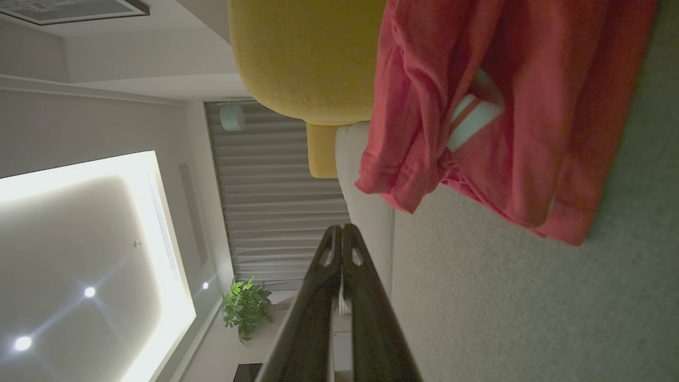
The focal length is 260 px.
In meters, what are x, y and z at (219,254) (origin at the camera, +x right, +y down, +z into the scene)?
(-1.950, 0.684, 4.237)

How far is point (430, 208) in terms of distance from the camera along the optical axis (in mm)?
272

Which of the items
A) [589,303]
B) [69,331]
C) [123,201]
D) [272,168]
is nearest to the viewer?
[589,303]

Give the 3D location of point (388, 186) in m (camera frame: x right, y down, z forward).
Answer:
(0.027, -0.015, 0.148)

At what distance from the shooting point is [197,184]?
152.60 inches

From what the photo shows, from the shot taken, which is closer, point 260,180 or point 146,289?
point 146,289

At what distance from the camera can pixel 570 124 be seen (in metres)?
0.093

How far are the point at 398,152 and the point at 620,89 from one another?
0.293ft

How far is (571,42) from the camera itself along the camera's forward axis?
0.291ft

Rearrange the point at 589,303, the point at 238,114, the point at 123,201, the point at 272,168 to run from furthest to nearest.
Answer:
the point at 272,168 → the point at 238,114 → the point at 123,201 → the point at 589,303

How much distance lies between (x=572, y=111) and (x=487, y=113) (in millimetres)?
35

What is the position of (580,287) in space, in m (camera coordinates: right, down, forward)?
(0.115, 0.036, 0.121)

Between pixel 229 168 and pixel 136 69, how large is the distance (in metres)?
2.255

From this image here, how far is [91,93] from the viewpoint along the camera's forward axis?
6.368 ft

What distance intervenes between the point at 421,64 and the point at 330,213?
4018 millimetres

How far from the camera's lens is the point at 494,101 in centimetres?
12.5

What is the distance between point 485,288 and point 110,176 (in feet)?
10.169

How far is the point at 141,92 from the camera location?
237.5 cm

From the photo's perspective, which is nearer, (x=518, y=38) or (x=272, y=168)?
(x=518, y=38)

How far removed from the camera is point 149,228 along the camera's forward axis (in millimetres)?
2868

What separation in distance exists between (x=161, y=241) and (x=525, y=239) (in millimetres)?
3669

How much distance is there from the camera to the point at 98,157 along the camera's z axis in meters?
2.196
